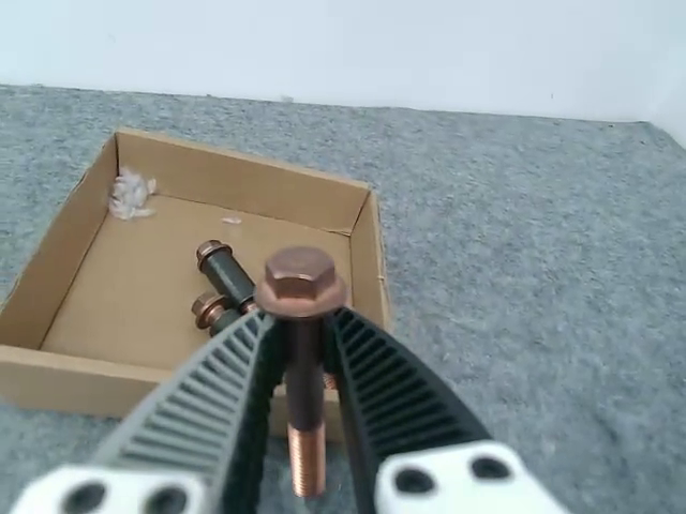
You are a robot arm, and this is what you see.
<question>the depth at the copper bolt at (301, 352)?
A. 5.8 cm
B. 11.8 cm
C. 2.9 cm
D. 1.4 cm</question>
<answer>B</answer>
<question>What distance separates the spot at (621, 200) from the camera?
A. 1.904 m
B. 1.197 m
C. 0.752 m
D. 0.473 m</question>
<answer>D</answer>
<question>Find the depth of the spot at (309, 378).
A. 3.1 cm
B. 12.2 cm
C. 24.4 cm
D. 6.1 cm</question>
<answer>B</answer>
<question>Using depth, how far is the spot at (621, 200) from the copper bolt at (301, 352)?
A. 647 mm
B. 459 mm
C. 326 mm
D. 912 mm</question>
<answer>B</answer>
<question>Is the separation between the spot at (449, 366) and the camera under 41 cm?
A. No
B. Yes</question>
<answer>B</answer>
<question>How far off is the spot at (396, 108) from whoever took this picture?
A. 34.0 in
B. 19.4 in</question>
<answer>B</answer>
